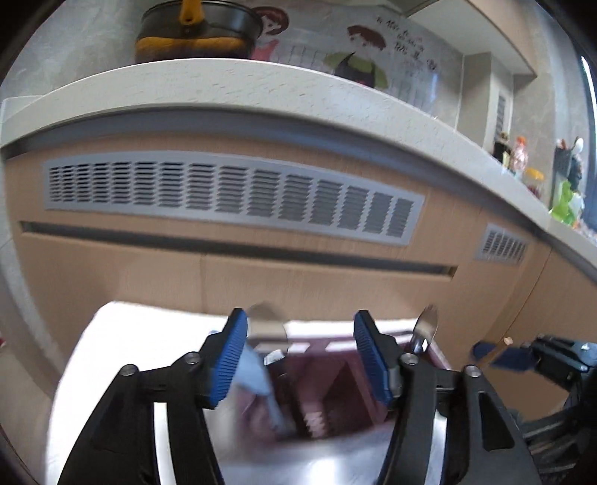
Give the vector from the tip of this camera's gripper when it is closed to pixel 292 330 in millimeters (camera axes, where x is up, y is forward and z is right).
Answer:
(-83, 203, -11)

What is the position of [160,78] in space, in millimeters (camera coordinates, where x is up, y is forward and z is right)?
(176, 150, -141)

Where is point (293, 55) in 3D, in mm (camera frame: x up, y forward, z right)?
(685, 582, -21)

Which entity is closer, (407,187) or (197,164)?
(197,164)

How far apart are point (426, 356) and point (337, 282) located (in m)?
0.17

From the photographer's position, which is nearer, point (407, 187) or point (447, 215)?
point (407, 187)

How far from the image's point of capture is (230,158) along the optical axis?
0.749ft

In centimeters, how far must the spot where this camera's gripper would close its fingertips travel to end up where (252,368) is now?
5.7

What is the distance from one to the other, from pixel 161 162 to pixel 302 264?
22.4 centimetres

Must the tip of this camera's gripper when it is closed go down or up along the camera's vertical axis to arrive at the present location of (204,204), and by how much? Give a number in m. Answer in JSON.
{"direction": "up", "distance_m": 0.091}

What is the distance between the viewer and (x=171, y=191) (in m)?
0.23

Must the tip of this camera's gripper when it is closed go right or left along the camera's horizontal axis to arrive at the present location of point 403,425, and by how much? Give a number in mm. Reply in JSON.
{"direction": "right", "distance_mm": 29}

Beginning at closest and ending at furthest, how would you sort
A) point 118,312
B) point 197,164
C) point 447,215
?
point 197,164 < point 118,312 < point 447,215

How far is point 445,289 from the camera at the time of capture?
1.265 feet

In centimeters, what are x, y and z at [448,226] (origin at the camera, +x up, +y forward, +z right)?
(4.2, 31.8, 24.3)

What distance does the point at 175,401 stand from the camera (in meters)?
0.05

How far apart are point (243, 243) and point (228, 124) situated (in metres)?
0.14

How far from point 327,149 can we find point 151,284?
11.77 inches

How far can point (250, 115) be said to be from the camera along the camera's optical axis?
0.21 meters

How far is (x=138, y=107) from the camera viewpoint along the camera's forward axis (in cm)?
16.4

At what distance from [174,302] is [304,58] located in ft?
2.73

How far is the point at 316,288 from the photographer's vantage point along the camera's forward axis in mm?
329

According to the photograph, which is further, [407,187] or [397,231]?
[397,231]

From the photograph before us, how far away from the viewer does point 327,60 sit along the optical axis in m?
0.60

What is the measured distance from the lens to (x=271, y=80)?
0.18m

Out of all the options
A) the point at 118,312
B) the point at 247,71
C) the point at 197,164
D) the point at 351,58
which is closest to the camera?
the point at 247,71

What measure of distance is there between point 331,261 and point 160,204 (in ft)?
0.79
